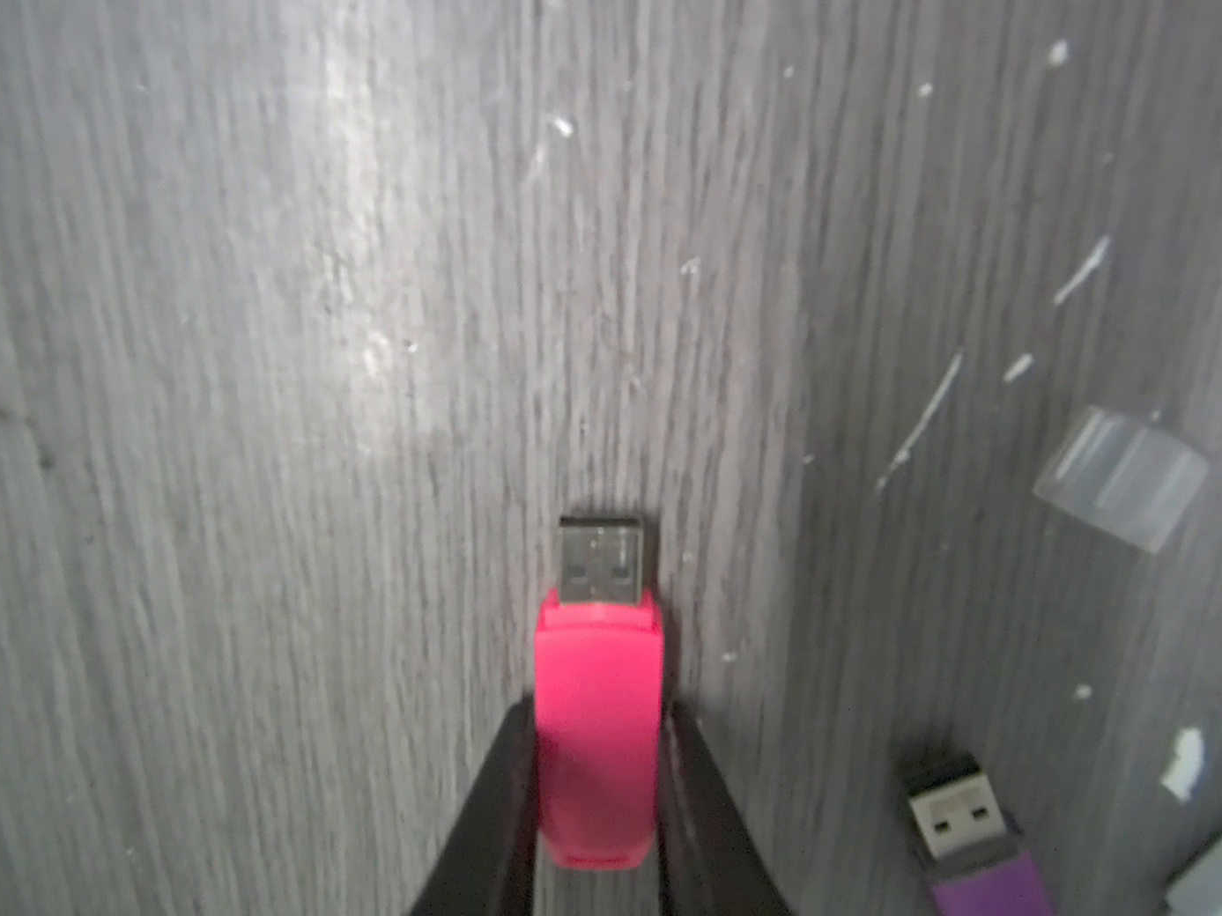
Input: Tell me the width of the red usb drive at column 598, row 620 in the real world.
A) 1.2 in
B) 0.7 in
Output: B
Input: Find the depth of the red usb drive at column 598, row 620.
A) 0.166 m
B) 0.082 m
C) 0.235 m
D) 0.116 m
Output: B
